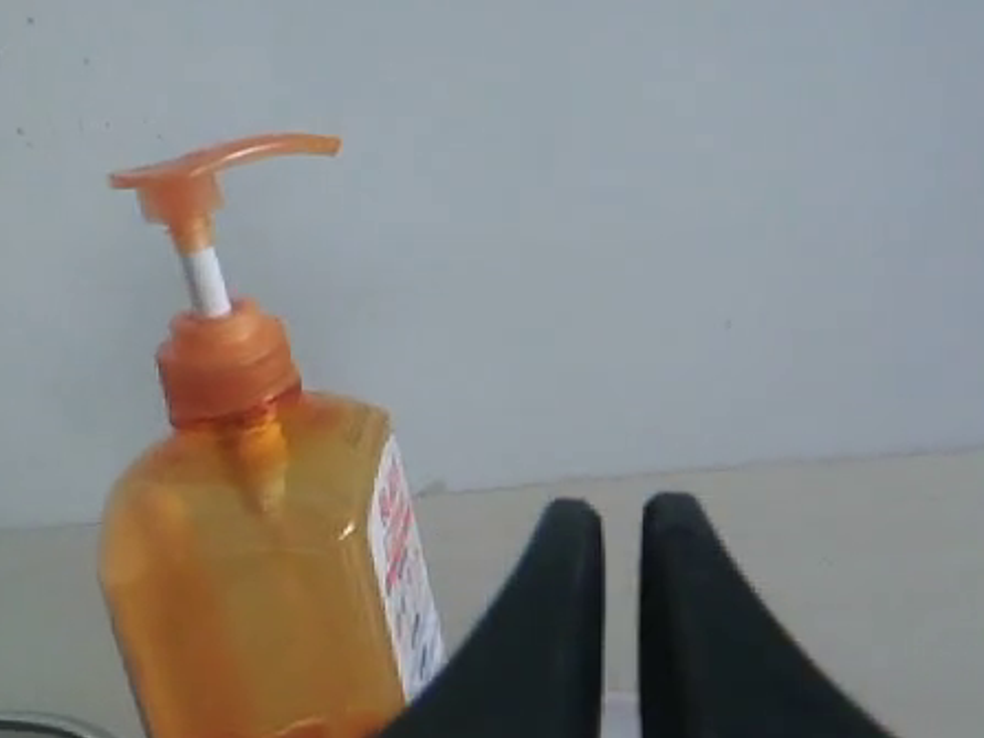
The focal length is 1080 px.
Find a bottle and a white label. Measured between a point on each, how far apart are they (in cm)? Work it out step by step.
Bottle: at (265, 587), depth ~ 28.3 cm
White label: at (397, 554), depth ~ 33.0 cm
Offset in the image plane ~ 2.4 cm
Depth offset = 33.0 - 28.3 = 4.7 cm
Distance = sqrt(offset in the image plane**2 + depth offset**2) = sqrt(2.4**2 + 4.7**2) = 5.3 cm
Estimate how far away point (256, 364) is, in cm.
28.8
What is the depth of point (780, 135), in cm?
65.5
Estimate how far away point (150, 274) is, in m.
0.736
